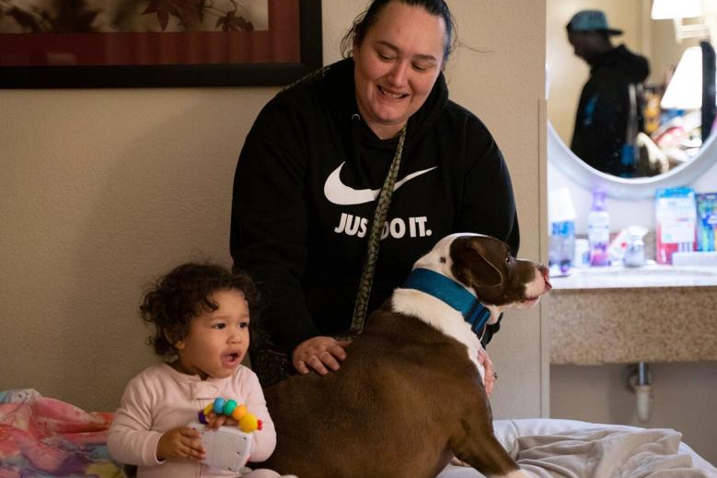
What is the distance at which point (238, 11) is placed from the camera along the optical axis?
8.86ft

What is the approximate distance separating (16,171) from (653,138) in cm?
218

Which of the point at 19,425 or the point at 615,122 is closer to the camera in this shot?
the point at 19,425

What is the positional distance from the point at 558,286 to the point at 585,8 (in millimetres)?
1124

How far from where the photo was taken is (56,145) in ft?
9.04

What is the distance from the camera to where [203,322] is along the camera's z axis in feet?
5.69

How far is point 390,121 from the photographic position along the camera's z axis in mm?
2283

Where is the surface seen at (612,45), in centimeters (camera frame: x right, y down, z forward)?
(91, -69, 338)

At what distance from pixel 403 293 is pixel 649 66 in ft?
5.95

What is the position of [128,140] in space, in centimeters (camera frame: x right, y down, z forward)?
(-68, -29, 276)

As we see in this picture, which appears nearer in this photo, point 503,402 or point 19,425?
point 19,425

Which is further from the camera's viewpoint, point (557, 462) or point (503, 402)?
point (503, 402)

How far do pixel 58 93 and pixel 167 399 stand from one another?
134 centimetres

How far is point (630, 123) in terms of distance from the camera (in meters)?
3.39

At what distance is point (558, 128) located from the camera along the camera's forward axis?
3.37 metres

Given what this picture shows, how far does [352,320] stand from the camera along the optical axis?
2.36 metres

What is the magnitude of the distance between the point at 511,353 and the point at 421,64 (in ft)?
3.30

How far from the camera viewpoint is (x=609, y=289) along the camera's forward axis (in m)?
2.81

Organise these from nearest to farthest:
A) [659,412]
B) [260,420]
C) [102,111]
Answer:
[260,420] → [102,111] → [659,412]

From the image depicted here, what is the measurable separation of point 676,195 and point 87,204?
6.61 ft

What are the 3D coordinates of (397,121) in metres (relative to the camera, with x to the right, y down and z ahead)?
(0.09, -0.29, 2.30)

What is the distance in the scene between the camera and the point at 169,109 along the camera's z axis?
275 centimetres

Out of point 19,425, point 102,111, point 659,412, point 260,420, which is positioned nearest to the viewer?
point 260,420
